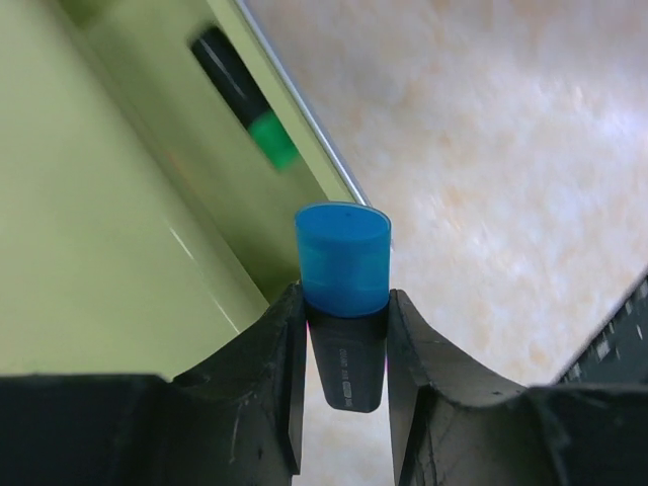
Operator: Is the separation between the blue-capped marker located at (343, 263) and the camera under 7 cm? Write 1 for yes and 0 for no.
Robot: 0
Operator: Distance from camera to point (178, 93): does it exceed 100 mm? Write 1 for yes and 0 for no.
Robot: 1
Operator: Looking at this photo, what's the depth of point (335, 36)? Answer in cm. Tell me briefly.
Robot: The depth of point (335, 36) is 36.5 cm.
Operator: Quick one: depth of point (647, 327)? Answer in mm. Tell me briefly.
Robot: The camera is separated from point (647, 327) by 369 mm.
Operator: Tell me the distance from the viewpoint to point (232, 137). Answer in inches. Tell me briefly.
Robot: Point (232, 137) is at a depth of 12.4 in.
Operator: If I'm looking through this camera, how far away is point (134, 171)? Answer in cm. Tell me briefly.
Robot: Measured from the camera, point (134, 171) is 22.8 cm away.
